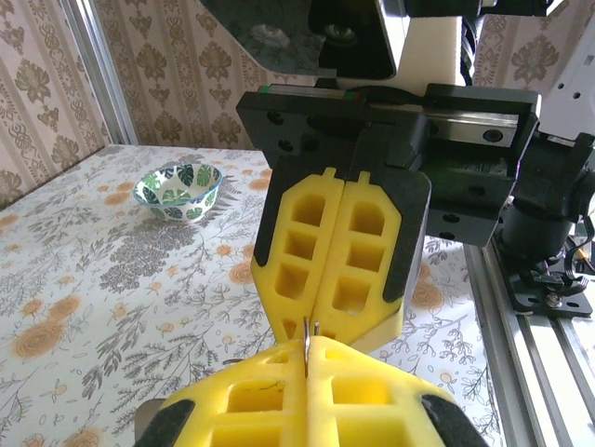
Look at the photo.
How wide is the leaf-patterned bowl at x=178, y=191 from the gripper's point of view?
0.119 m.
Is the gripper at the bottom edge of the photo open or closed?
The gripper is closed.
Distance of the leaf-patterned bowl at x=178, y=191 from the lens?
0.560 m.
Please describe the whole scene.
Two robotic grippers with yellow fingers and black parts are seen over a table covered with a floral cloth, one at the bottom edge and another facing it from above. A bowl with a green leaf pattern stands on the table to the left. Behind the table is patterned wallpaper, and metal rails are visible at the sides.
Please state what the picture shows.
The picture shows two yellow-fingered robotic grippers above a table with a floral cloth, with a leaf-patterned bowl standing on it.
